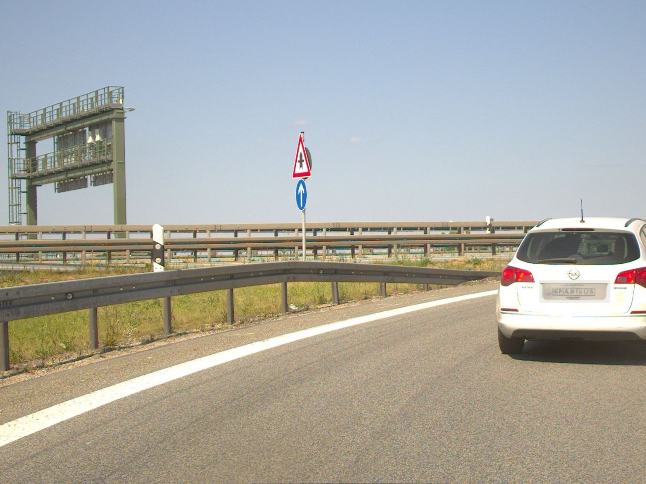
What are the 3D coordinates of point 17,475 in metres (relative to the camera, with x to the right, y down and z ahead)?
(-1.67, 1.27, 7.59)

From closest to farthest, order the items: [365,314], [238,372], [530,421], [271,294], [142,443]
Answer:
[142,443]
[530,421]
[238,372]
[365,314]
[271,294]

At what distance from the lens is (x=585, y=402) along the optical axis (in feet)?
36.6

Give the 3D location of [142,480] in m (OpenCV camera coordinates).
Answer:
(-0.99, 1.30, 7.58)

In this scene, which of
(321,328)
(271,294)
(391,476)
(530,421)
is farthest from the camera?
(271,294)

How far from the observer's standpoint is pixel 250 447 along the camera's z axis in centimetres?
874

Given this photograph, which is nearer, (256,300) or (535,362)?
(535,362)

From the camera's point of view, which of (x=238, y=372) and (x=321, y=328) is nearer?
(x=238, y=372)

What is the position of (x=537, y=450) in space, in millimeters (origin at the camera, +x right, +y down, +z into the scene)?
(1371, 1321, 8813)

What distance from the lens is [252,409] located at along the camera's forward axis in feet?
33.6

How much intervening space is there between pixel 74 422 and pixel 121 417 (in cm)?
37

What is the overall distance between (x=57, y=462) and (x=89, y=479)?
445 mm

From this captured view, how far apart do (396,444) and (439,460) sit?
20.4 inches

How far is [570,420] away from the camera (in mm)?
10092

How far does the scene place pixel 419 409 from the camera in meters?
10.5

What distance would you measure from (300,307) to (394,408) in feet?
31.4

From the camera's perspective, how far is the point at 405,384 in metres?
11.9

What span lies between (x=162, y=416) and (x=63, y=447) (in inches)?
50.3

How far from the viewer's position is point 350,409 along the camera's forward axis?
10381 millimetres

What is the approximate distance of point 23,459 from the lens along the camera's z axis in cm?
804

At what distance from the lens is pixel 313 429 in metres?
9.47

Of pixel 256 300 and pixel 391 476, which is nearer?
pixel 391 476

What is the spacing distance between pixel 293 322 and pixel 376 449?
8.73 metres
